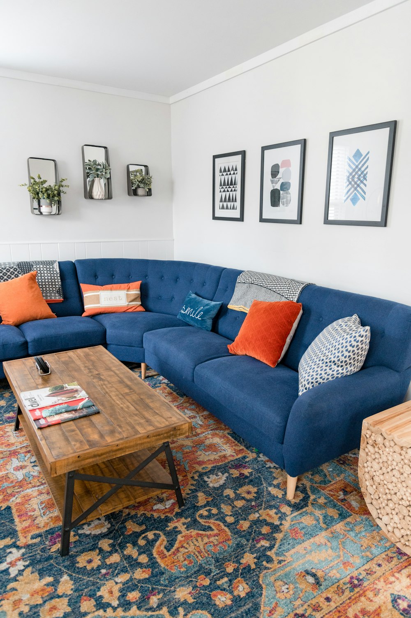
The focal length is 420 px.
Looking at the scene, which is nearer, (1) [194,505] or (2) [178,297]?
(1) [194,505]

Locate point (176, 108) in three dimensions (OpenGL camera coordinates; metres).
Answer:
(-0.30, 2.07, -4.32)

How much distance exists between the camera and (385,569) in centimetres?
163

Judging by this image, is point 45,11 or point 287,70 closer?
point 45,11

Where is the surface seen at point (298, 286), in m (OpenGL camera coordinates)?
(0.62, 0.15, -2.78)

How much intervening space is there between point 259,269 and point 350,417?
1.77 m

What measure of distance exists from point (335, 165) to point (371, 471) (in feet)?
6.12

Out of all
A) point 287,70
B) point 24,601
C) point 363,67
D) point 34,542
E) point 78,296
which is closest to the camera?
point 24,601

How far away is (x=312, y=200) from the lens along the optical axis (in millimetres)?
2936

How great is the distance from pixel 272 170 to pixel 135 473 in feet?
7.93

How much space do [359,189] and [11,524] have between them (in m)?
2.58

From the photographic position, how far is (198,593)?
1.53m

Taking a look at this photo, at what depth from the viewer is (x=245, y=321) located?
2824mm

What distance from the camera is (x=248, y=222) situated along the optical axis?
141 inches

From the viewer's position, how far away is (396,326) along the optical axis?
217 cm

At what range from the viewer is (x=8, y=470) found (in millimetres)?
2242

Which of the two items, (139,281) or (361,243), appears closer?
(361,243)

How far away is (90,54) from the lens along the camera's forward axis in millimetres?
3178

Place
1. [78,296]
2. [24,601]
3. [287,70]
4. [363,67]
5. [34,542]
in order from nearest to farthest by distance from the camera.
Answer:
[24,601] < [34,542] < [363,67] < [287,70] < [78,296]

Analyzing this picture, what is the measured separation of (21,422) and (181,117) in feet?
10.7

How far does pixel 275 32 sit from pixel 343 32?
47 centimetres

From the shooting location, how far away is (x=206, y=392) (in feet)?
8.41

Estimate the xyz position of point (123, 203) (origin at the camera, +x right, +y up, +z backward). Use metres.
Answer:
(-0.84, 1.09, -4.32)
